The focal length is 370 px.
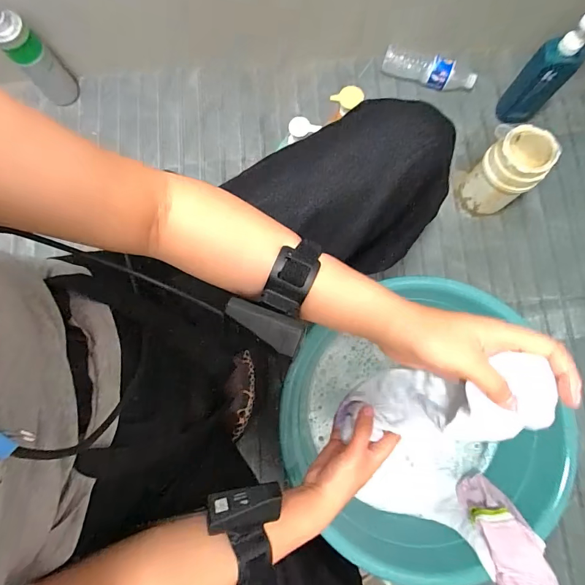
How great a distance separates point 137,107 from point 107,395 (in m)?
0.821

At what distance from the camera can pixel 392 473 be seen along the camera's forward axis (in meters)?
0.626

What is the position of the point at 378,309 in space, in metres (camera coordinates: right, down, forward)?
(0.068, 0.013, 0.297)

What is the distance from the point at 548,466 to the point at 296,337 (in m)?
0.532

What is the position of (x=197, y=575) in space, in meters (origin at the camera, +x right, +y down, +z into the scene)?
(-0.082, 0.243, 0.328)

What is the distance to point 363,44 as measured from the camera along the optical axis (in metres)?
0.770

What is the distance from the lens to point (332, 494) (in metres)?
0.407

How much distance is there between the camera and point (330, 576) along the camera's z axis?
0.456 metres

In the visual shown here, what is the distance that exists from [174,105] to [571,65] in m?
0.841

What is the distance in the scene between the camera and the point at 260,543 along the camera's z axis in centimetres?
36.4

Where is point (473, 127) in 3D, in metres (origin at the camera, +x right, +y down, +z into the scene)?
(0.426, -0.391, 0.867)

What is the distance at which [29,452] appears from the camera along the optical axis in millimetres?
193

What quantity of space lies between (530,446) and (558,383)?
42.5 cm

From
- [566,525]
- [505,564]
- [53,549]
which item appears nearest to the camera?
[53,549]

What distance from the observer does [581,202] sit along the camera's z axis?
86.0 cm

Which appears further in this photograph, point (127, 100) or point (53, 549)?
point (127, 100)

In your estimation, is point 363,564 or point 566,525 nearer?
point 363,564

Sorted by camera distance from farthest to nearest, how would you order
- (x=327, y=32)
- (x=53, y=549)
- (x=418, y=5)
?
(x=327, y=32) → (x=418, y=5) → (x=53, y=549)

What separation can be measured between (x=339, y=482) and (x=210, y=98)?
2.828 ft

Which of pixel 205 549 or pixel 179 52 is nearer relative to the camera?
pixel 205 549

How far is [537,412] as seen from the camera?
0.278m

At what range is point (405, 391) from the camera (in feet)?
1.405

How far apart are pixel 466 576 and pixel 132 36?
1.060m
